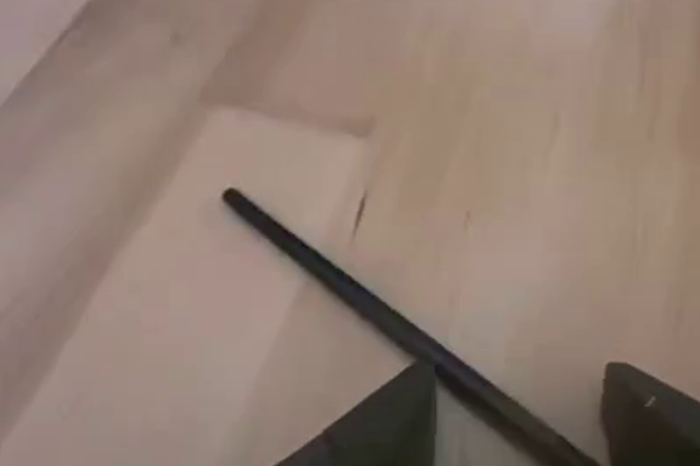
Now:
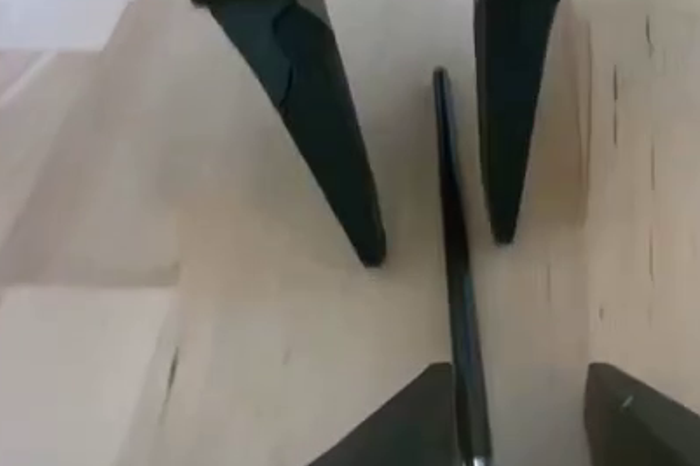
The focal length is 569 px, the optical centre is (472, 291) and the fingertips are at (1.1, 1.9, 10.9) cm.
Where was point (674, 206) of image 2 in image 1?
out of view
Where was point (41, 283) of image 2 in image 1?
[245, 111]
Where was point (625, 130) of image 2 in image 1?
out of view
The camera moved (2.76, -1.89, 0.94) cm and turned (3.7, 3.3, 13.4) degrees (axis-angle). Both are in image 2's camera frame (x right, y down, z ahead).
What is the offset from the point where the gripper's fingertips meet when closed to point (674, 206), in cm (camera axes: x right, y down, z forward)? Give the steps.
In image 1: out of view, so can't triangulate
Depth: about 13.3 cm
Right of the camera = (x - centre x) * depth / focal length = (674 - 472) * 13.3 / 569 = 4.7 cm
Down from the camera = (y - centre y) * depth / focal length = (206 - 291) * 13.3 / 569 = -2.0 cm
From the fingertips = (right, down, depth) - fingertips = (4.7, -2.0, 13.3) - (1.1, 1.9, 10.9) = (3.6, -3.9, 2.4) cm
Between the fingers? no
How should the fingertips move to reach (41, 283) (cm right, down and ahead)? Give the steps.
In image 1: (245, 111)
Lens distortion: small
Corrected for the turn = (245, 111) rotated by (-3.7, -3.3, -13.4) degrees = (178, 208)
Parallax in x = 178 - 41 = 137 px
Pixels from centre = 178 - 472 = -294 px
Depth = (focal length * move right - pixels from centre * move ahead) / parallax = (569 * 2.76 - (-294) * 0.94) / 137 = (1570.44 - (-276.36)) / 137 = 1846.8 / 137 = 13.5 cm
Right of the camera: about -10.4 cm
Down from the camera: about -0.2 cm
From the fingertips = (right, down, depth) - fingertips = (-10.4, -0.2, 13.5) - (1.1, 1.9, 10.9) = (-11.5, -2.1, 2.6) cm
Between the fingers? no
